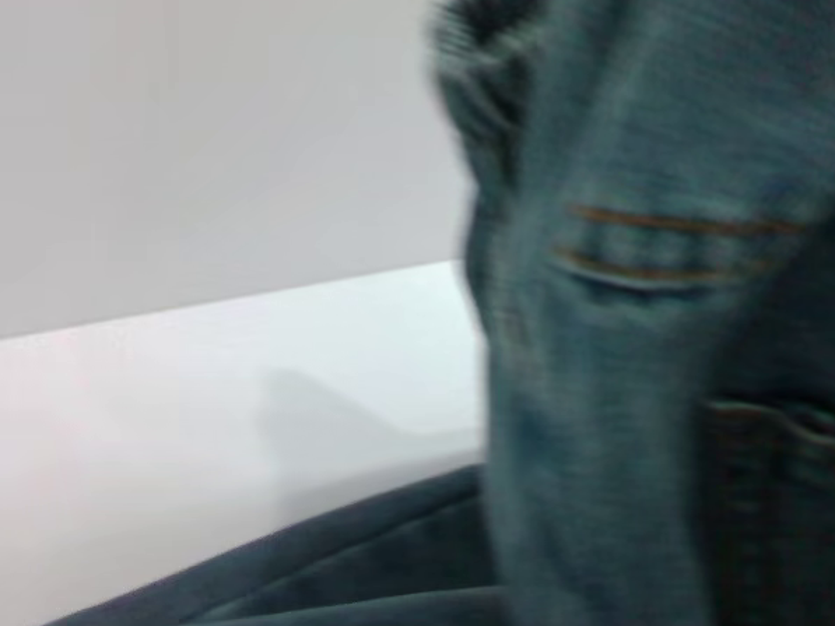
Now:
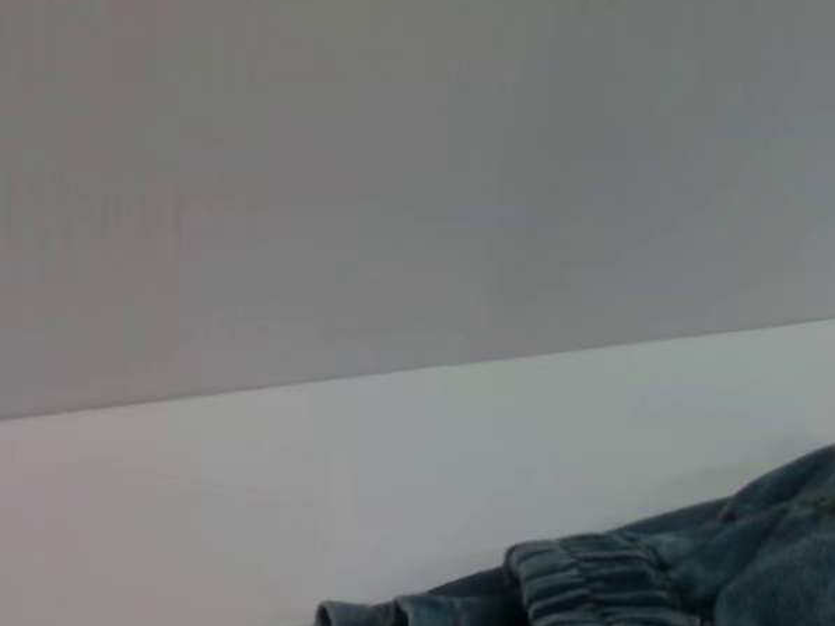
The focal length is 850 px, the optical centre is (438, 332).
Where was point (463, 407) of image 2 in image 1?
[77, 382]
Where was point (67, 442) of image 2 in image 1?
out of view
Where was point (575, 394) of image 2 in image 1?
[227, 354]
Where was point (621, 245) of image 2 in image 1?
[276, 176]
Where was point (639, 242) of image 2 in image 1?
[298, 172]
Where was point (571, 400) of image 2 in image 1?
[221, 362]
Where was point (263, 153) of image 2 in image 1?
out of view
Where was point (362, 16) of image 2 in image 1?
out of view
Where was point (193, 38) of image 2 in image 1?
out of view
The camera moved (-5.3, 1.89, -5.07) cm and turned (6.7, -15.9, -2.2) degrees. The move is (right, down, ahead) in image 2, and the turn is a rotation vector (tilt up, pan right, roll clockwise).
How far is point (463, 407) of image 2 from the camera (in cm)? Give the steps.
In image 1: (77, 382)
Lens distortion: small
With the camera's turn undone = (77, 382) rotated by (-6.7, 15.9, 2.2) degrees = (326, 467)
Shift in x = 326 − 463 = -137 px
Pixels from centre = 326 − 438 = -112 px
Depth = (focal length × move right − pixels from centre × move ahead) / shift = (850 × (-5.3) − (-112) × (-5.07)) / (-137) = (-4505 − 567.84) / (-137) = -5072.84 / (-137) = 37.0 cm
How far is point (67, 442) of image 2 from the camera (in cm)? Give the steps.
In image 1: out of view, so can't triangulate
Depth ≈ 32.8 cm
